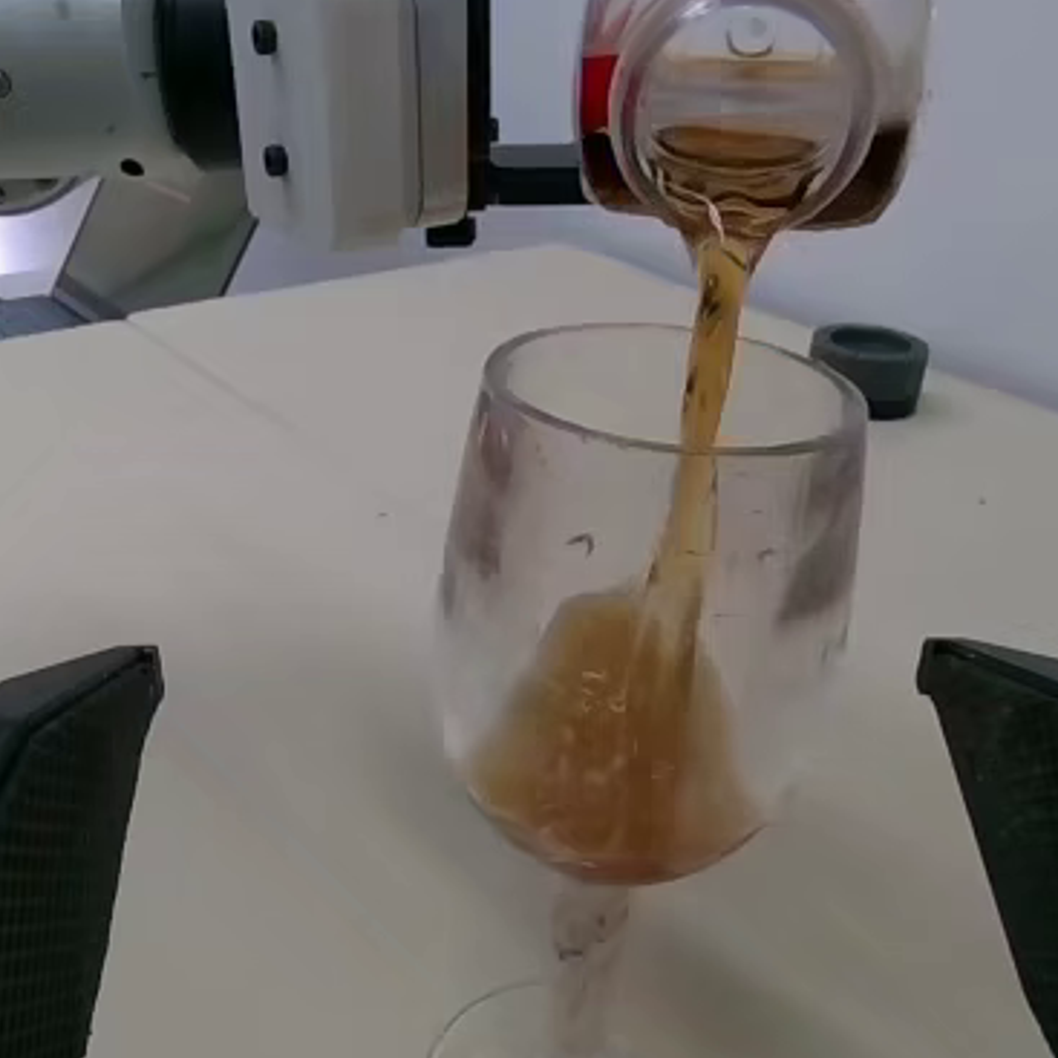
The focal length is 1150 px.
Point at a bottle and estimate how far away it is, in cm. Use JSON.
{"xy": [727, 41], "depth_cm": 15.5}
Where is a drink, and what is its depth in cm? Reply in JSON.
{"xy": [606, 768], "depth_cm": 17.1}
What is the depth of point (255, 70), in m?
0.201
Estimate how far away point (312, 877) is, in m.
0.317
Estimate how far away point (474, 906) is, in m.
0.310
